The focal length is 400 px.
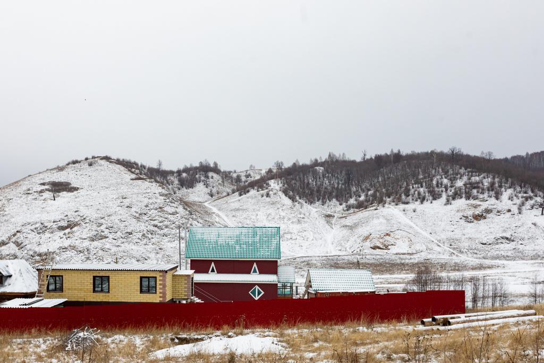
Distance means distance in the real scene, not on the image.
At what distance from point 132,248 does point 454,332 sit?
56412 millimetres

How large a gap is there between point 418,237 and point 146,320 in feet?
212

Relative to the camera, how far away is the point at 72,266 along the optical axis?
1229 inches

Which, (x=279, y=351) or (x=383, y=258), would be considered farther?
(x=383, y=258)

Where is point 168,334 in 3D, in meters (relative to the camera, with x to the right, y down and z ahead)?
(-5.25, 7.75, 20.38)

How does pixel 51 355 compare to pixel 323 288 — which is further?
pixel 323 288

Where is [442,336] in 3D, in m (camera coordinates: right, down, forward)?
(6.77, 6.17, 15.94)

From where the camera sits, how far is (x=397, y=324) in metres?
21.5

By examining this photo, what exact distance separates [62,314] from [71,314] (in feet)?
1.61

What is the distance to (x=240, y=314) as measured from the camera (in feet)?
70.5

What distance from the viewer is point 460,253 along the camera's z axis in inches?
2800

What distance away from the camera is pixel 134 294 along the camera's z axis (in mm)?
29453

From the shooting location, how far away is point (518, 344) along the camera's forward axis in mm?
12641

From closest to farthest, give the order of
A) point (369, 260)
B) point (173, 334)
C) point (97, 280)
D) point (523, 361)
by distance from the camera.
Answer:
1. point (523, 361)
2. point (173, 334)
3. point (97, 280)
4. point (369, 260)

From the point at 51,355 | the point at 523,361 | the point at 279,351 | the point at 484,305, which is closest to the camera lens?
the point at 523,361

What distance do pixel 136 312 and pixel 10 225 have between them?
206ft

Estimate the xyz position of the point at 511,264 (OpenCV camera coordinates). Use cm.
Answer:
(3642, 1269, 6100)

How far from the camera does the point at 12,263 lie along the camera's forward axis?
36.0 metres

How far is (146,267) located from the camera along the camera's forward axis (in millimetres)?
30766

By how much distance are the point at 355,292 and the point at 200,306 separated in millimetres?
16344

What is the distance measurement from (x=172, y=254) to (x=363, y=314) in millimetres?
47642

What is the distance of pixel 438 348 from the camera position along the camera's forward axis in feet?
42.9

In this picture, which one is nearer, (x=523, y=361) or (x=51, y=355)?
(x=523, y=361)
